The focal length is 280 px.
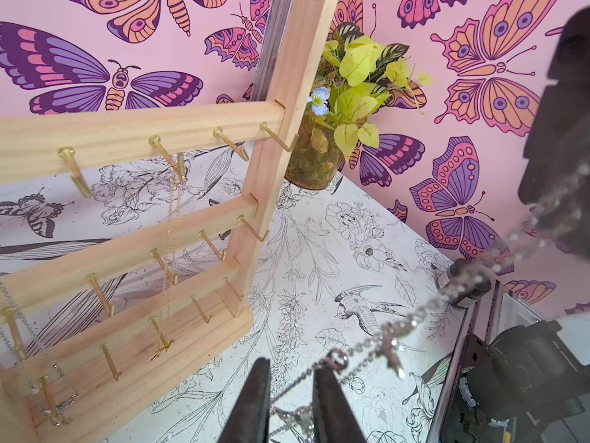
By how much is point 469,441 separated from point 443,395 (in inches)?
2.05

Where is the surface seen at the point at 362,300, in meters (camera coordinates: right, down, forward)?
(0.112, 0.122, 0.470)

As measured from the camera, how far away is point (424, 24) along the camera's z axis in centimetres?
54.0

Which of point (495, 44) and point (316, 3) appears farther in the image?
point (495, 44)

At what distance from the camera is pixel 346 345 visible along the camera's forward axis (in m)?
0.408

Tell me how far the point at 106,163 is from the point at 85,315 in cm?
26.2

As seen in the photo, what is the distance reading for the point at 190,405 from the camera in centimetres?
30.0

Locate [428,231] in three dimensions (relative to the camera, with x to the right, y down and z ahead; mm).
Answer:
(319, 21, 676)

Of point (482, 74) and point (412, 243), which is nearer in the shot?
point (482, 74)

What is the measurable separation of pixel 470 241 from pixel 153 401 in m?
0.640

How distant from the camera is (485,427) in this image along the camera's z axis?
0.380 metres

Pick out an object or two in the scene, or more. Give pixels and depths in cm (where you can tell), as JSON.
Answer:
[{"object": "floral-printed tabletop", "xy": [339, 229], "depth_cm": 57.3}, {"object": "necklace", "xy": [385, 337]}]

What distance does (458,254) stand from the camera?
64.8 cm

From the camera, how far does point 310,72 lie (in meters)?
0.200

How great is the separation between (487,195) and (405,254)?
0.652 ft

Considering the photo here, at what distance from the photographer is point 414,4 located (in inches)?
21.21

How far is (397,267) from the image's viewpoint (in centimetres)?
55.0

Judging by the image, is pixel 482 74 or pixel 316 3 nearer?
pixel 316 3
